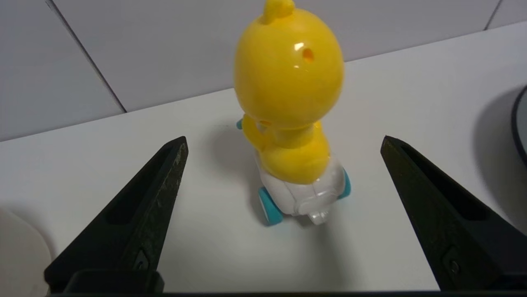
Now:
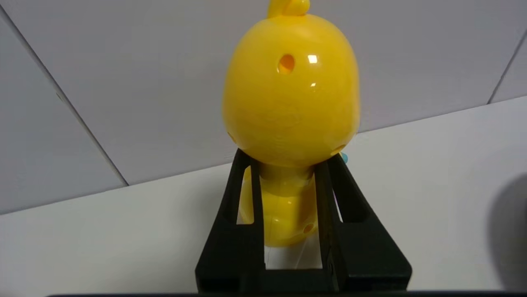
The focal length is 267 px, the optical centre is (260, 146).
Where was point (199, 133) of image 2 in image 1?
[196, 54]
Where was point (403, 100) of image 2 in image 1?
[400, 23]
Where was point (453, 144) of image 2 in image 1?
[446, 67]
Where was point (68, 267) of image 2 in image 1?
[75, 181]
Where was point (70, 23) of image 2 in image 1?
out of view
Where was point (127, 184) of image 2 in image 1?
[125, 110]
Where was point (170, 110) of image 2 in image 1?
[166, 26]
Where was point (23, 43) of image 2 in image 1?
out of view
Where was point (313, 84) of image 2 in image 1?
moved
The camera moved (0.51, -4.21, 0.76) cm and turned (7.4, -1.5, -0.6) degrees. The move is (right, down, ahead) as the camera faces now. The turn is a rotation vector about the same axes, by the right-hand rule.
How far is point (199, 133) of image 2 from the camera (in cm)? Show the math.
Same point in image 1: (196, 54)
Lens distortion: small
Corrected for the turn = (196, 54) rotated by (-7.4, 1.5, 0.6) degrees = (206, 91)
Disparity in y = 91 - 133 = -42 px
Pixels from centre = 91 - 146 = -55 px
Depth = (focal length × move down - pixels from centre × move ahead) / disparity = (267 × (-4.21) - (-55) × 0.76) / (-42) = (-1124.07 - (-41.8)) / (-42) = -1082.27 / (-42) = 25.8 cm
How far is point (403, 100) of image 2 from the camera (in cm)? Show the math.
Same point in image 1: (400, 23)
Lens distortion: small
Corrected for the turn = (400, 23) rotated by (-7.4, 1.5, 0.6) degrees = (403, 63)
Disparity in y = 63 - 100 = -37 px
Pixels from centre = 63 - 146 = -83 px
Depth = (focal length × move down - pixels from centre × move ahead) / disparity = (267 × (-4.21) - (-83) × 0.76) / (-37) = (-1124.07 - (-63.08)) / (-37) = -1060.99 / (-37) = 28.7 cm
